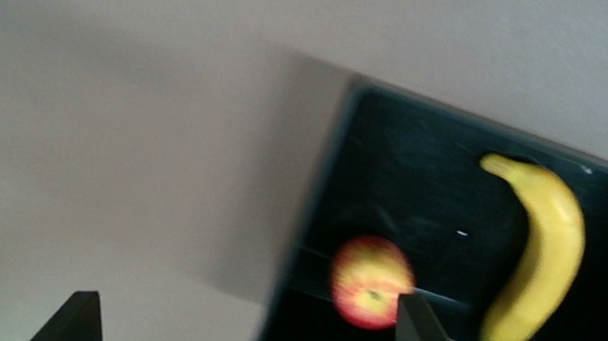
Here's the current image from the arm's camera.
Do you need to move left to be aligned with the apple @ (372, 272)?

No.

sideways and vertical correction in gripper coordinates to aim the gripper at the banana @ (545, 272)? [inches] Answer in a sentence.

It's 9.4 inches to the right and 3.3 inches down in the gripper's frame.

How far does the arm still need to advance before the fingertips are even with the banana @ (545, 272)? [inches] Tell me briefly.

10.3 inches from the fingertips.

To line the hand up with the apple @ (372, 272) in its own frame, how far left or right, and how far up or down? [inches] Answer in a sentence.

To line the gripper up with the apple @ (372, 272) in its own frame, it should move 3.4 inches to the right and 3.1 inches down.

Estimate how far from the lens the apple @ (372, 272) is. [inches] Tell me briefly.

Close to 16.5 inches.

